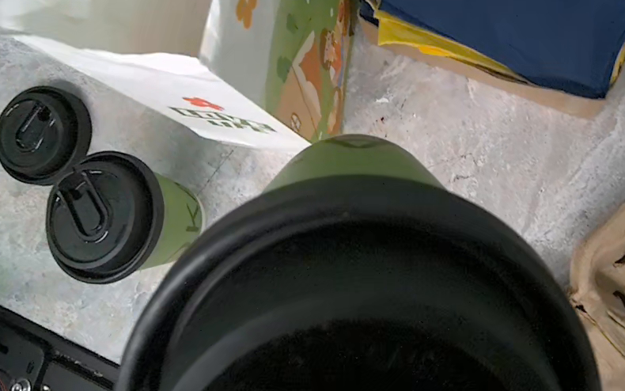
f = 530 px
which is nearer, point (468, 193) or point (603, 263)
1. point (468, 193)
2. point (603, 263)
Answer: 2. point (603, 263)
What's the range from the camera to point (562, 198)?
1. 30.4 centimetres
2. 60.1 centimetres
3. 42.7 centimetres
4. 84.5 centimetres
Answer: 3. 42.7 centimetres
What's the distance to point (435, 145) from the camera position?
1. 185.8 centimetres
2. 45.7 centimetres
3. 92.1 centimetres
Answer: 2. 45.7 centimetres
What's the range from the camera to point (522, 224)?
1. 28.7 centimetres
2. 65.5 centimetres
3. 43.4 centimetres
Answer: 3. 43.4 centimetres
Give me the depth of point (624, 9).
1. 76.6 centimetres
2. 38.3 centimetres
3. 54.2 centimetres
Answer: 2. 38.3 centimetres
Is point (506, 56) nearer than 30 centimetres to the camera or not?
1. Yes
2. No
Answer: 2. No
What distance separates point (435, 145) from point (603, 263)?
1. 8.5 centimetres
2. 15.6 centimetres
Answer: 2. 15.6 centimetres
